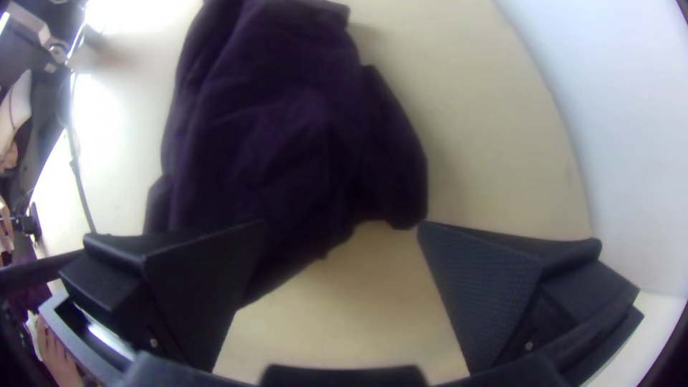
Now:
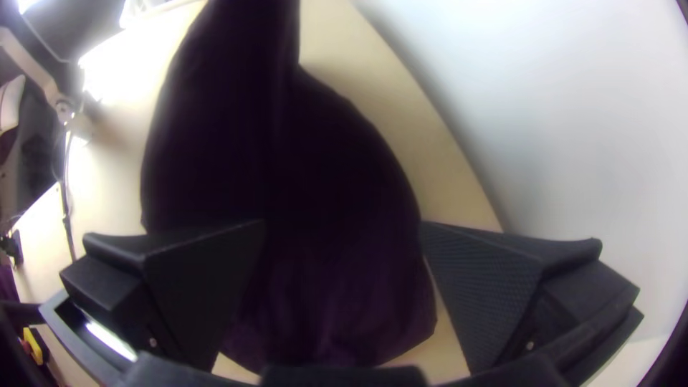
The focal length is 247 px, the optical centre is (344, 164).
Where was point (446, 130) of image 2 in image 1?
[497, 13]
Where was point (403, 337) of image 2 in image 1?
hidden
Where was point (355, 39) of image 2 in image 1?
out of view
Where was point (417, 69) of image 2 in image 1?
out of view
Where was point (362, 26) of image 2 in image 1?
out of view
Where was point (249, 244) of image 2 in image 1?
on the gripper
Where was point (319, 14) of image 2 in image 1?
out of view
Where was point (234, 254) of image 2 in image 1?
on the gripper
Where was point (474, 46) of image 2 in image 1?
out of view
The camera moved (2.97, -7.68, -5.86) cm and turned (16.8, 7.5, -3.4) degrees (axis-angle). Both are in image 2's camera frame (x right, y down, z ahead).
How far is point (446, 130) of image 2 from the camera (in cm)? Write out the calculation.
Match in image 1: (497, 13)
Lens distortion: too large to triangulate
Depth: about 46.9 cm
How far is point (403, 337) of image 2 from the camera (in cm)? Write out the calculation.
Match in image 1: hidden, so can't triangulate
Depth: about 26.5 cm
